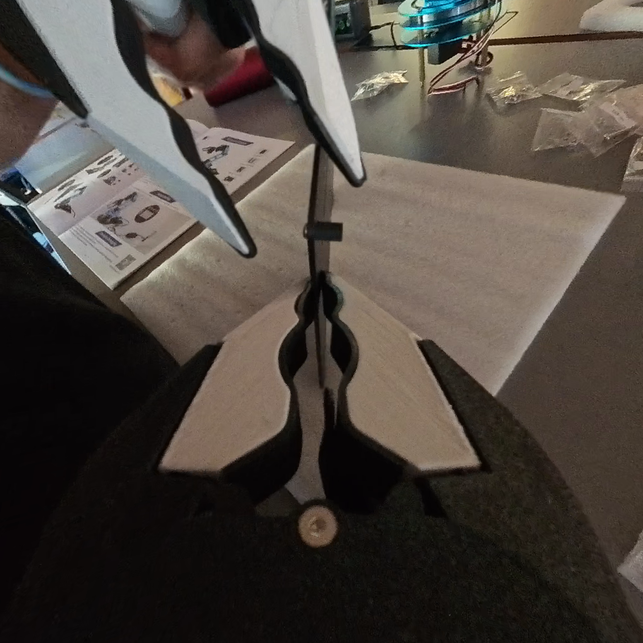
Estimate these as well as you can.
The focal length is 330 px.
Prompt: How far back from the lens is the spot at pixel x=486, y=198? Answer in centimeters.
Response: 26.1 cm

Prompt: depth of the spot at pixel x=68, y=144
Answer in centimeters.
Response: 242.6 cm

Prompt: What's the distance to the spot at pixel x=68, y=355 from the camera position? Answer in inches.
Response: 7.3 in

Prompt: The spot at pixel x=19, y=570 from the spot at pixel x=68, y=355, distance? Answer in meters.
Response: 0.100 m

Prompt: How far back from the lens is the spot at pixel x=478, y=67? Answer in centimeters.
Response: 40.2 cm

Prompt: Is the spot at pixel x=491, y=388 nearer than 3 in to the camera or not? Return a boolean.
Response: false

